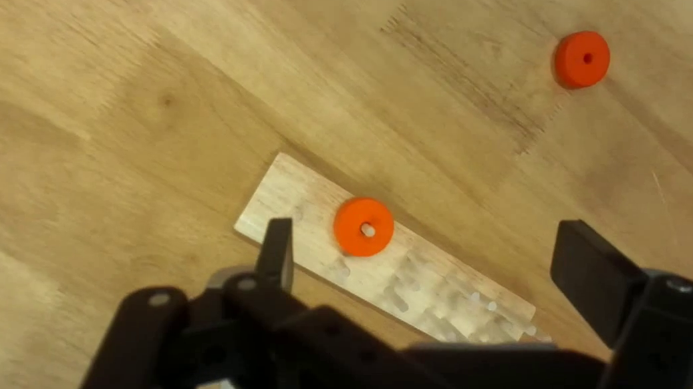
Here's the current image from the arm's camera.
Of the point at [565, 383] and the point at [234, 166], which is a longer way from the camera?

the point at [234, 166]

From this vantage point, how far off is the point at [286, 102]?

About 28.8 centimeters from the camera.

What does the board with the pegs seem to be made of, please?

It seems to be made of pale wood.

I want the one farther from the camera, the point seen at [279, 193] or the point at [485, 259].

The point at [485, 259], it's more distant.

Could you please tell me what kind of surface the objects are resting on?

A light brown wooden surface.

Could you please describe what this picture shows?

A black gripper is positioned over a pale board with a row of pegs, with one orange ring on a peg and another orange piece lying off to the upper right.

